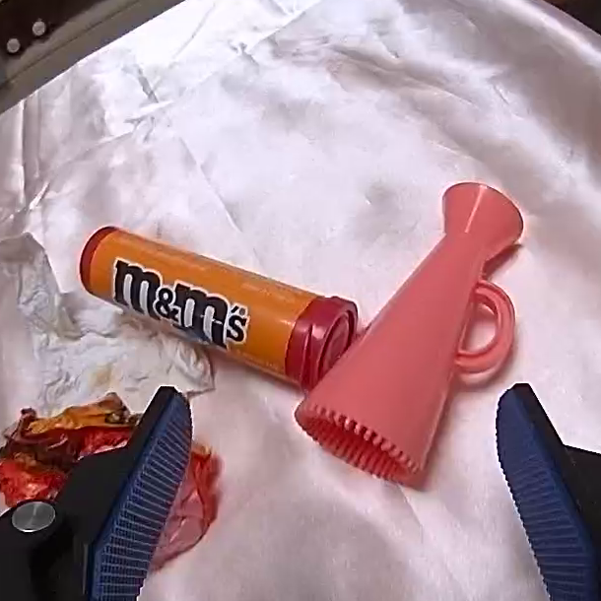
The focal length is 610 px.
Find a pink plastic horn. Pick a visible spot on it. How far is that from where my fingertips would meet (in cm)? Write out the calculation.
Where the fingertips would meet: at (343, 416), depth ≈ 12.9 cm
Pink plastic horn: at (375, 408), depth ≈ 14.4 cm
Ahead = object depth - fingertip depth = 14.4 - 12.9 = 1.5 cm
Right of the fingertips ≈ 0.8 cm
Down from the fingertips ≈ 0.2 cm
Straight-line distance = sqrt(ahead^2 + right^2 + down^2) = sqrt(1.5^2 + 0.8^2 + 0.2^2) = 1.7 cm
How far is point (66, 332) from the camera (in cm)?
22.9
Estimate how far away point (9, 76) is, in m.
1.296
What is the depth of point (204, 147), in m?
0.286
